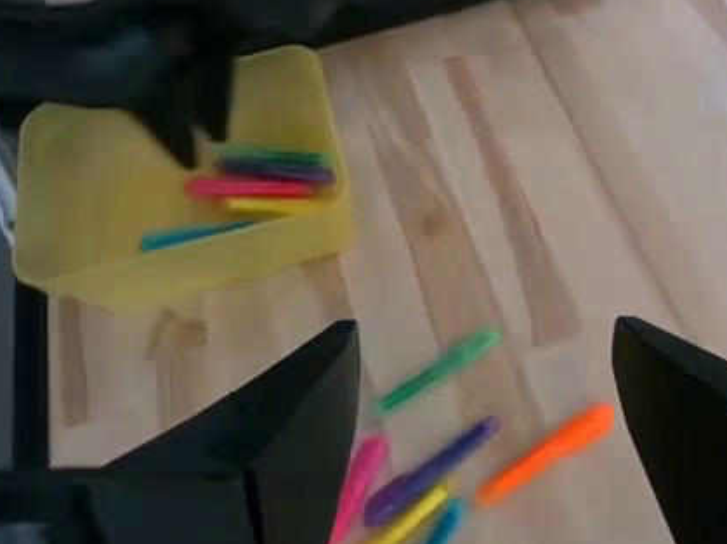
1. If you number the objects in this photo along a horizontal line so that the orange marker near (592, 423) gets a smaller number than the purple marker near (410, 484), do you start counting from the left or right?
[A] left [B] right
B
2. In a left-right flipped copy of this picture, which side would the yellow marker near (403, 531) be on relative to the orange marker near (592, 423), left or right?
[A] right [B] left
A
3. If I nudge the pink marker near (368, 458) horizontally to increase its separation from the gripper, does it move left or right?
[A] right [B] left
B
